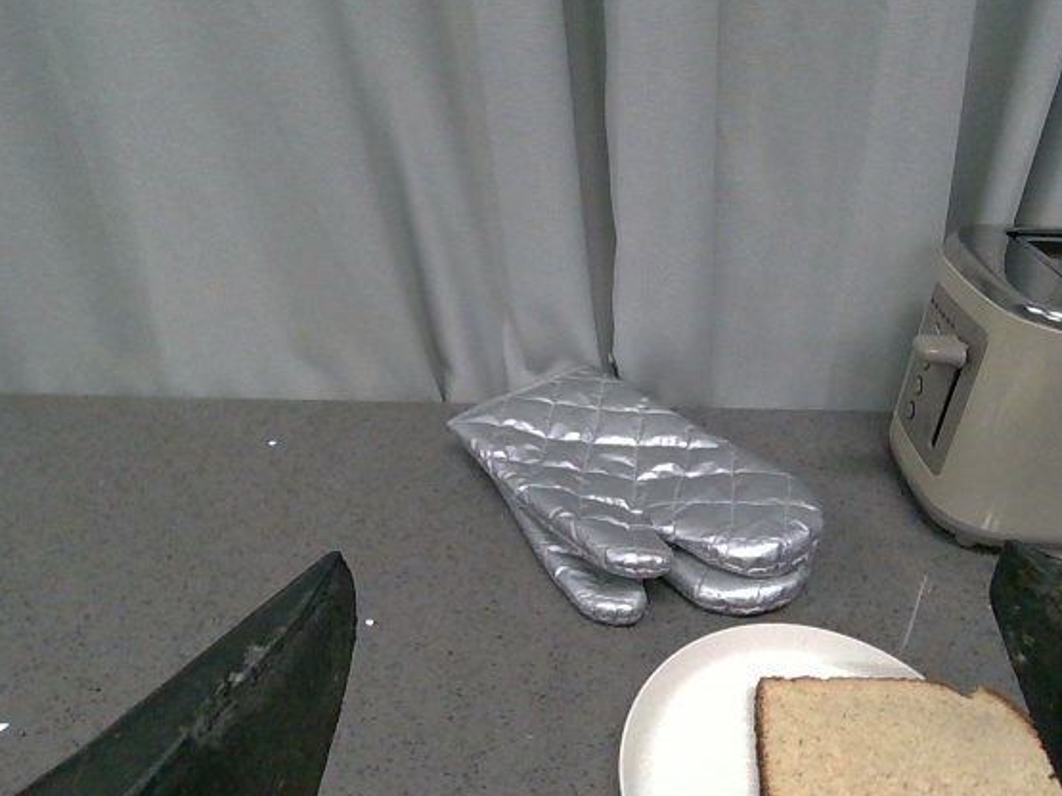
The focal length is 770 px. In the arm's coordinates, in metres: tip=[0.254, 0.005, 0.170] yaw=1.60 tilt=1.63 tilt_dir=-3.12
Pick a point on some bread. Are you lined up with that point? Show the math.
Bread: pixel (909, 785)
Where the gripper would land if lowered vertically: below the image
Error right in the image ≈ 0.150 m
Error up in the image ≈ 0.164 m
Image right, in the arm's axes = (cos(yaw), sin(yaw)) = (cos(1.60), sin(1.60)) = (-0.029, 1.000)
Image up, in the arm's axes = (-sin(yaw), cos(yaw)) = (-1.000, -0.029)
Move = error right × image right + error up × image up = 0.150 × (-0.029, 1.000) + 0.164 × (-1.000, -0.029) = (-0.168, 0.145) m
New position = tip + move = (0.254, 0.005) + (-0.168, 0.145) = (0.086, 0.150) m
Distance to move = √((-0.168)² + 0.145²) = 0.222 m
Lined up (within 0.02 m)? 0.222 ≥ 0.02, so no
